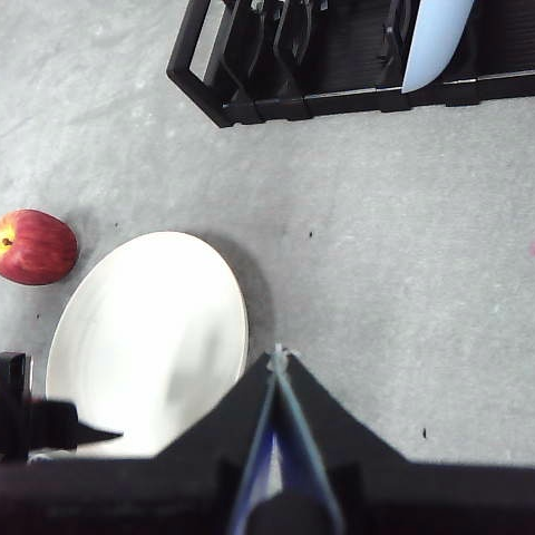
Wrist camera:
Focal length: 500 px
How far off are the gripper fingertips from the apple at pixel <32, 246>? The gap between the jaw tips and the apple at pixel <32, 246> is about 0.402 m.
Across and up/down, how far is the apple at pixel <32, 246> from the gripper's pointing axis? The in-plane displacement from the gripper axis to the apple at pixel <32, 246> amounts to 0.228 m left and 0.078 m down.
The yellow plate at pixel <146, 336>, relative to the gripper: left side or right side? In this image, the yellow plate at pixel <146, 336> sits on the gripper's left.
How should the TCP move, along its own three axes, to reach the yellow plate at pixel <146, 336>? The hand-frame displacement from the fingertips to the yellow plate at pixel <146, 336> is 0.117 m left, 0.141 m down and 0.267 m forward.
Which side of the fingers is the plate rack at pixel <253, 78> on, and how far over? The horizontal offset in the image from the tool tip to the plate rack at pixel <253, 78> is 0.025 m left.
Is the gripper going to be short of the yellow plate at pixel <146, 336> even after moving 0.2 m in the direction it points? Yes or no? yes
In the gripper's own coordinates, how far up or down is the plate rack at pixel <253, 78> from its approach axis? In tool coordinates, the vertical delta from the gripper's pointing axis to the plate rack at pixel <253, 78> is 0.066 m up.
